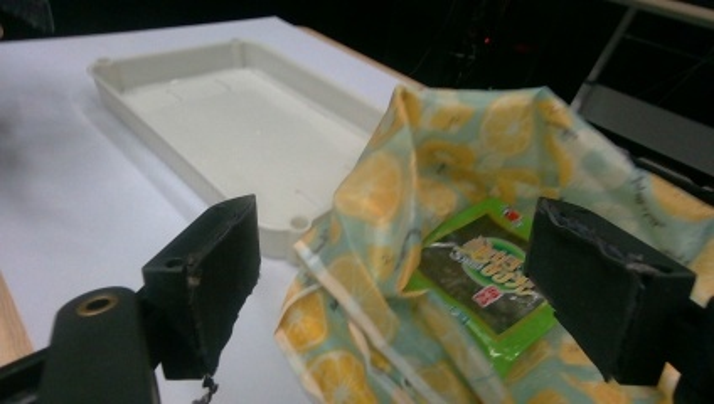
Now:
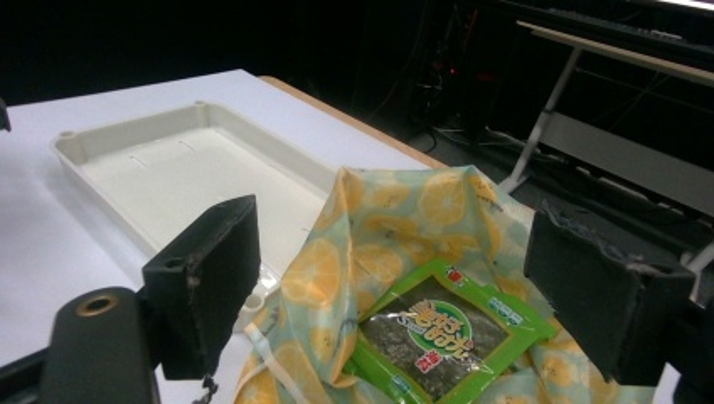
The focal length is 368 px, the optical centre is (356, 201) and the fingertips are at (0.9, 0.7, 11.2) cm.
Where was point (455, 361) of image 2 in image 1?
[516, 298]
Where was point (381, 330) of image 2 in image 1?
[433, 264]
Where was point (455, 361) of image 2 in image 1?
[516, 297]
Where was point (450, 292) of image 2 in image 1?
[507, 231]
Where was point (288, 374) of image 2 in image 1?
[344, 288]
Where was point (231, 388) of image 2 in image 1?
[275, 310]
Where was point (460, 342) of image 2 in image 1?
[521, 280]
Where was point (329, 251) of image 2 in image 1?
[388, 165]
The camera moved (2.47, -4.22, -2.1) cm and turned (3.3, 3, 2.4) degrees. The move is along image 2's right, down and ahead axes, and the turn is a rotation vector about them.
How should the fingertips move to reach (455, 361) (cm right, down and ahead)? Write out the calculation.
Match in image 1: (516, 298)
Lens distortion: small
With the camera's turn undone = (516, 298) rotated by (-3.3, -3, -2.4) degrees = (500, 312)
Disparity in y = 312 − 361 = -49 px
Pixels from centre = 312 − 201 = 111 px
Depth = (focal length × move down − pixels from centre × move ahead) ÷ disparity = (368 × (-4.22) − 111 × (-2.1)) ÷ (-49) = (-1552.96 − (-233.1)) ÷ (-49) = -1319.86 ÷ (-49) = 26.9 cm
Right of the camera = (x − centre x) × depth ÷ focal length = (455 − 356) × 26.9 ÷ 368 = 7.2 cm
Down from the camera = (y − centre y) × depth ÷ focal length = (361 − 201) × 26.9 ÷ 368 = 11.7 cm
From the fingertips = (right, down, depth) − fingertips = (7.2, 11.7, 26.9) − (0.9, 0.7, 11.2) = (6.3, 11.0, 15.7) cm
Would closing now pinch that exact spot? no
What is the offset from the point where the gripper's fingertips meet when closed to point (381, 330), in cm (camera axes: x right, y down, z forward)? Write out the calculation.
Match in image 1: (433, 264)
Lens distortion: small
With the camera's turn undone = (433, 264) rotated by (-3.3, -3, -2.4) degrees = (417, 282)
Disparity in y = 282 − 330 = -48 px
Pixels from centre = 282 − 201 = 81 px
Depth = (focal length × move down − pixels from centre × move ahead) ÷ disparity = (368 × (-4.22) − 81 × (-2.1)) ÷ (-48) = (-1552.96 − (-170.1)) ÷ (-48) = -1382.86 ÷ (-48) = 28.8 cm
Right of the camera = (x − centre x) × depth ÷ focal length = (381 − 356) × 28.8 ÷ 368 = 2.0 cm
Down from the camera = (y − centre y) × depth ÷ focal length = (330 − 201) × 28.8 ÷ 368 = 10.1 cm
From the fingertips = (right, down, depth) − fingertips = (2.0, 10.1, 28.8) − (0.9, 0.7, 11.2) = (1.1, 9.4, 17.6) cm
Would closing now pinch that exact spot? no
